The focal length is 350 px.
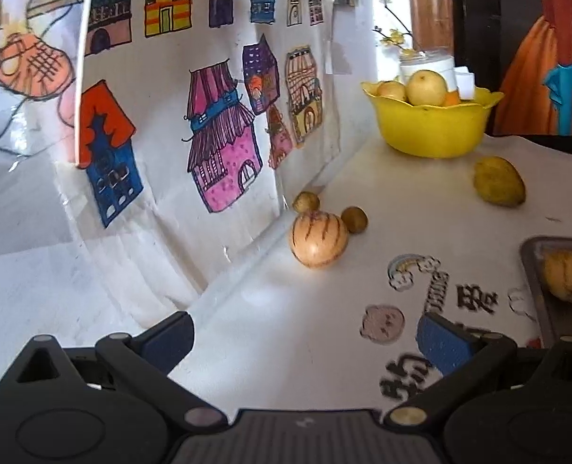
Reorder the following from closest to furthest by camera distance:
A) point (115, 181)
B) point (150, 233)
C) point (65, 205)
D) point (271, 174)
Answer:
1. point (65, 205)
2. point (115, 181)
3. point (150, 233)
4. point (271, 174)

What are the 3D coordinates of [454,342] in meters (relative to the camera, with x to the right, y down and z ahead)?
(0.053, 0.036, 0.099)

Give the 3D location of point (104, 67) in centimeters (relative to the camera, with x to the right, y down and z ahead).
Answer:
(-9.8, -8.7, 15.4)

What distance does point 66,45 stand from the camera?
13.4 centimetres

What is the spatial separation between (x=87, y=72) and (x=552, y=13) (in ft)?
3.281

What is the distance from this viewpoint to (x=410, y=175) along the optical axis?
44.2 centimetres

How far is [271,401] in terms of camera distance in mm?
206

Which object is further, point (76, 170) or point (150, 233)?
point (150, 233)

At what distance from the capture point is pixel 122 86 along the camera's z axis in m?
0.169

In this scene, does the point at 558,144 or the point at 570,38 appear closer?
the point at 570,38

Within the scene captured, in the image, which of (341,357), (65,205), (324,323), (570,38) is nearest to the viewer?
(65,205)

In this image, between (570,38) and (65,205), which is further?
(570,38)

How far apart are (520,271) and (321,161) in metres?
0.258

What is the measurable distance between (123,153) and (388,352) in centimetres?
21.5

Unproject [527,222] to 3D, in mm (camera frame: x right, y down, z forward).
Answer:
(268, -10, 323)

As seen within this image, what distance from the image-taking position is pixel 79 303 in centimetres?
17.6

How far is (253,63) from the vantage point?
0.259 meters

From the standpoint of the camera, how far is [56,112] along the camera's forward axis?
14.2 centimetres

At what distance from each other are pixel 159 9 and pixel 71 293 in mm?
174

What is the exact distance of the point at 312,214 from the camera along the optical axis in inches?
11.89

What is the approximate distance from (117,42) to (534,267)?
13.98 inches

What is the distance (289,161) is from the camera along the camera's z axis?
13.36 inches

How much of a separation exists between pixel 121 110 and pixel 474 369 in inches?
7.92
